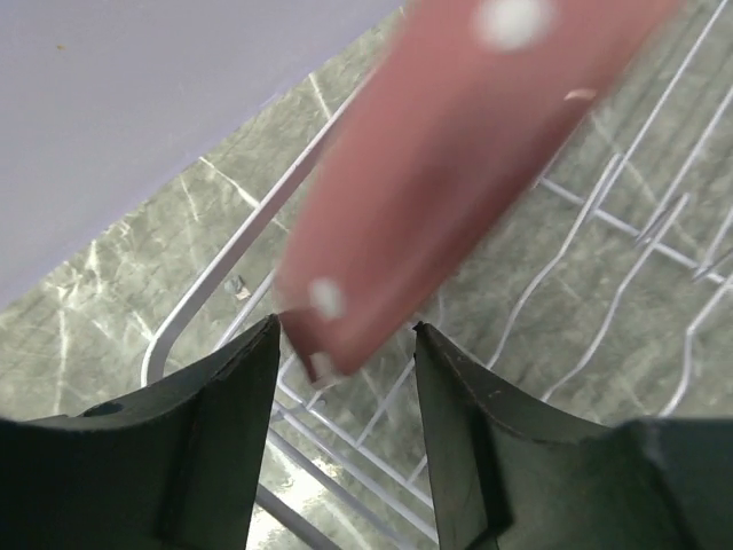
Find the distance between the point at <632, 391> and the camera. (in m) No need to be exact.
I'd estimate 0.23 m.
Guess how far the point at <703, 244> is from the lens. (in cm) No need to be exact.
Estimated at 25 cm.
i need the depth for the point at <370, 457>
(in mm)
Approximately 234 mm.
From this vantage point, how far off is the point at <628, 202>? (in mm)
Its depth is about 261 mm.
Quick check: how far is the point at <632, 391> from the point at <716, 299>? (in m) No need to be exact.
It's about 0.07 m.
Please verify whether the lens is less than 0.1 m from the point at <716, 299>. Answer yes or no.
no
